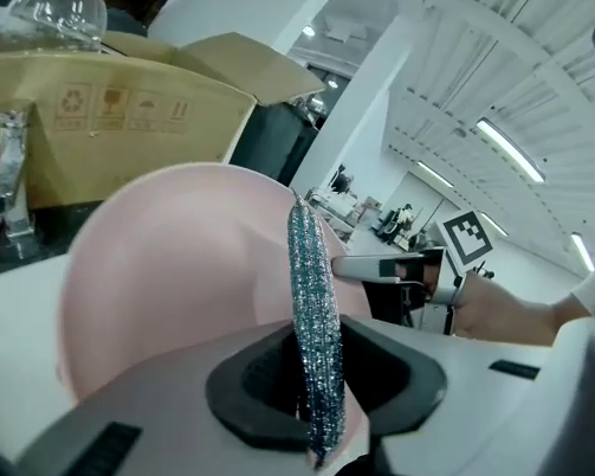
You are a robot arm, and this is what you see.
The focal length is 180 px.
Work out how far pixel (390, 166) is from pixel (390, 329). Answer in cm. A rough figure will do.
approximately 540 centimetres
I'd like the distance from the camera to pixel (422, 250). Answer in cm. A rough figure will do.
approximately 16 centimetres
Tell me the distance from the viewpoint to pixel (390, 329). Answer in cm. A rough figure will do.
approximately 8 centimetres
Is pixel (338, 354) out past 4.8 centimetres from the camera? (Y/N)
Y
Which is farther away in this picture, pixel (375, 89) or pixel (390, 166)?
pixel (390, 166)
From where this photo was taken, how far away is pixel (193, 168) in cm? A rough figure will do.
approximately 12 centimetres
Pixel (303, 114) is how far from the camera in cm? A rough figure will do.
approximately 95 centimetres
need distance pixel (193, 168) to pixel (375, 89)
Answer in cm. A rough figure will do.
approximately 156 centimetres
